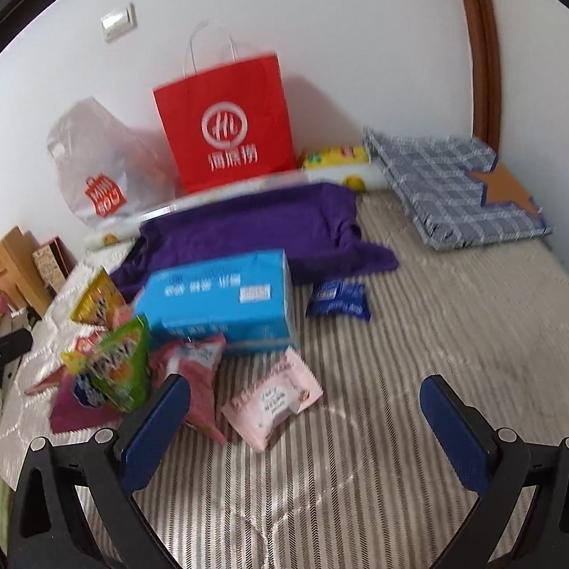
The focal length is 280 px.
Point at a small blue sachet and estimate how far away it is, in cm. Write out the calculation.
Position in the image: (334, 297)
Edge pixels: (311, 297), (367, 302)
Apparent span = √((367 - 311)² + (302 - 297)²) = 56 px
Actual span ≈ 5.7 cm
Depth = focal length × actual span / apparent span = 280 × 5.7 / 56 = 28.5 cm
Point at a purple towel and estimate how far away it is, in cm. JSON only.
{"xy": [309, 222], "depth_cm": 39.5}
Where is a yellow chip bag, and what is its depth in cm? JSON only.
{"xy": [100, 301], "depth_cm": 25.2}
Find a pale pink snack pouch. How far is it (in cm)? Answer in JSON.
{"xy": [194, 361], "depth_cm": 20.0}
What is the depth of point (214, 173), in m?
0.469
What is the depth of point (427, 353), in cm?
22.7
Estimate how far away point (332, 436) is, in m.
0.189
